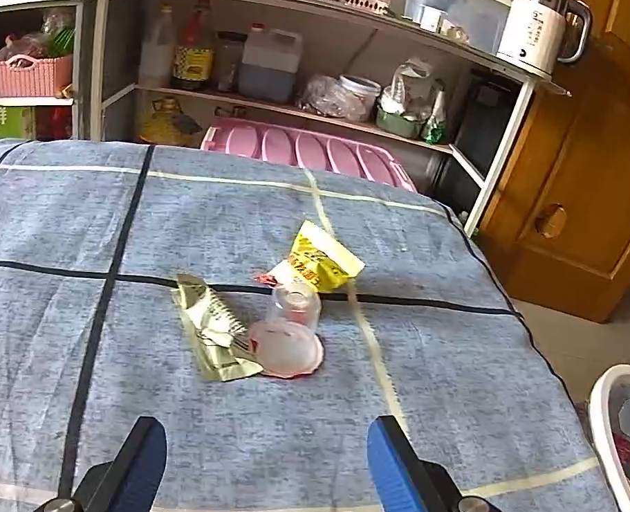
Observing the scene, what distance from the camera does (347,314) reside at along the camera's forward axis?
289 millimetres

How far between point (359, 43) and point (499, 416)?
1.271 meters

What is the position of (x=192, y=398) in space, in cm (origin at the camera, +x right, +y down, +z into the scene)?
(-6.2, 7.2, 20.1)

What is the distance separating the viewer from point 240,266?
0.300m

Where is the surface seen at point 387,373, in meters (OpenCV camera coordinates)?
(0.045, 0.070, 0.249)

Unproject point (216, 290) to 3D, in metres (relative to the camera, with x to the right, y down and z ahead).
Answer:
(-0.065, 0.023, 0.275)

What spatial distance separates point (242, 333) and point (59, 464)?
0.392ft

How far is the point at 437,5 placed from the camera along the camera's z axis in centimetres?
98.7

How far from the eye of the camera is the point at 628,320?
1615 millimetres

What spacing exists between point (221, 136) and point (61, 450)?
0.986 meters

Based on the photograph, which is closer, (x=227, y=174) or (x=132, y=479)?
(x=132, y=479)

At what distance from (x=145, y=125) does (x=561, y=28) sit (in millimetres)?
1193

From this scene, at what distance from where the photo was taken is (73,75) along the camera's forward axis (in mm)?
801

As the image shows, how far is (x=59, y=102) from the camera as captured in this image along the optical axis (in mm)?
826

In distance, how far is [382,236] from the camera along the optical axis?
0.387 m

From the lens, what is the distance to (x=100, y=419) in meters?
0.172

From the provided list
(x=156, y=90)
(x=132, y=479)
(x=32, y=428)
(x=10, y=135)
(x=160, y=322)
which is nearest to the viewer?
(x=132, y=479)

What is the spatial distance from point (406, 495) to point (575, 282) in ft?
5.227

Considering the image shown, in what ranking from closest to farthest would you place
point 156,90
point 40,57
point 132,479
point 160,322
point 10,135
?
point 132,479
point 160,322
point 40,57
point 10,135
point 156,90

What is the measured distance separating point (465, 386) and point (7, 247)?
13.09 inches

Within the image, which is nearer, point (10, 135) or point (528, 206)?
point (10, 135)

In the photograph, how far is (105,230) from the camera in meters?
0.294
